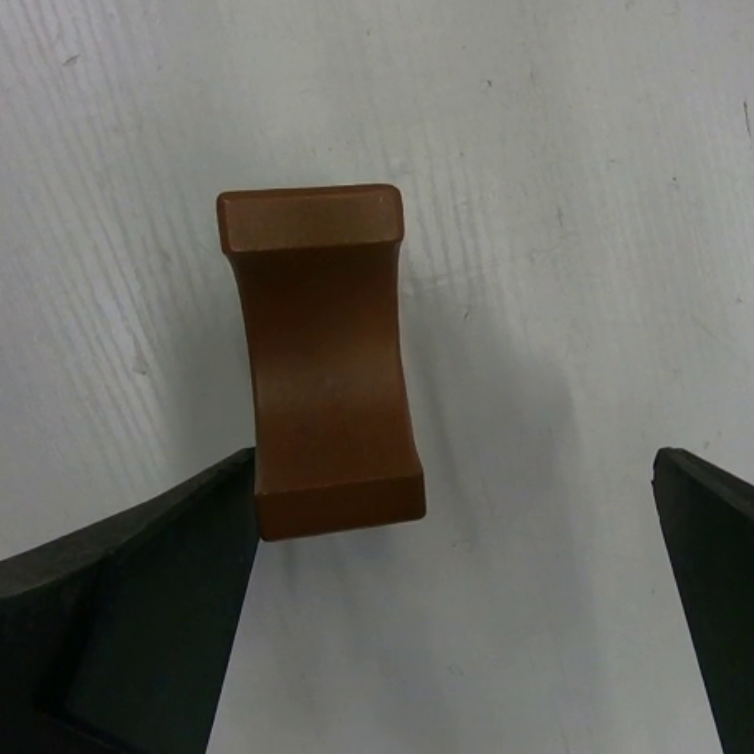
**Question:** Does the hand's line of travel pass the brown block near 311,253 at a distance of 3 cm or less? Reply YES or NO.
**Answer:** NO

